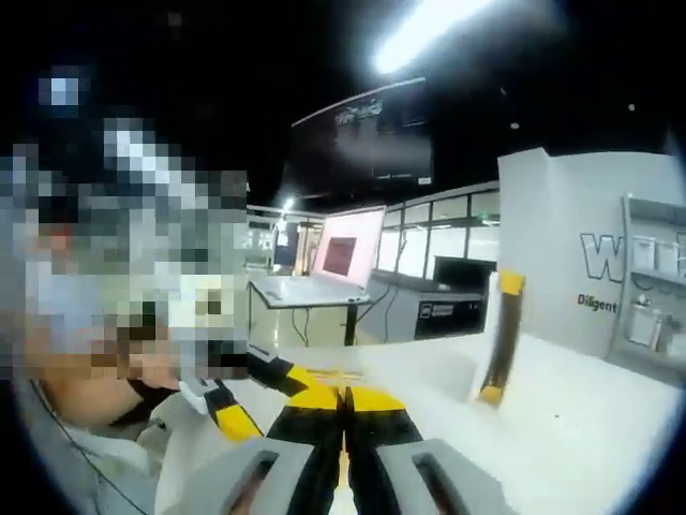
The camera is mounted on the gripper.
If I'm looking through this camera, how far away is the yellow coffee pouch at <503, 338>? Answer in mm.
318 millimetres
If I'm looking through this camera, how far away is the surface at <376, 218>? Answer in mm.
610 millimetres
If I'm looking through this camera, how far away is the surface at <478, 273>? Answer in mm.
2842 millimetres
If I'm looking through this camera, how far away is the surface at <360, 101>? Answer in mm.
557 millimetres
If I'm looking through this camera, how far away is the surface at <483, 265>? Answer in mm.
2777 millimetres
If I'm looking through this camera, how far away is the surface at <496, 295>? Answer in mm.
318 millimetres
